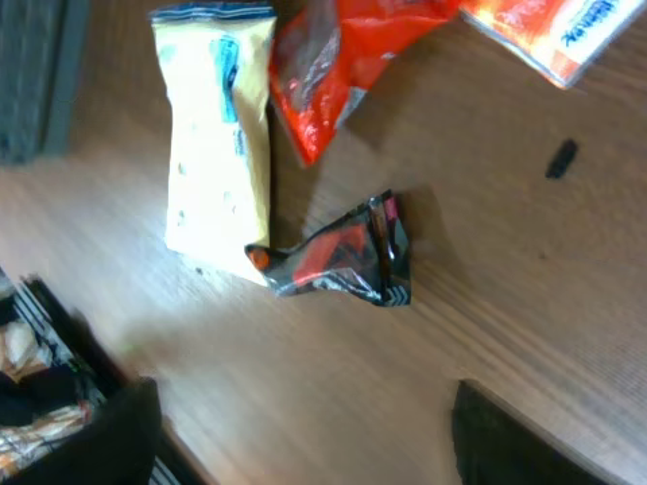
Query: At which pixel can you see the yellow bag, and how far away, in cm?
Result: (x=214, y=135), 35.1 cm
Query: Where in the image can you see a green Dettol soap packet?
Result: This photo doesn't show any green Dettol soap packet.
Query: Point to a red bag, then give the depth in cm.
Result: (x=334, y=61), 27.5 cm
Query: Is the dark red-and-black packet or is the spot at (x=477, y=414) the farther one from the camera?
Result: The farther one is the dark red-and-black packet.
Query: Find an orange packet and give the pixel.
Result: (x=557, y=28)
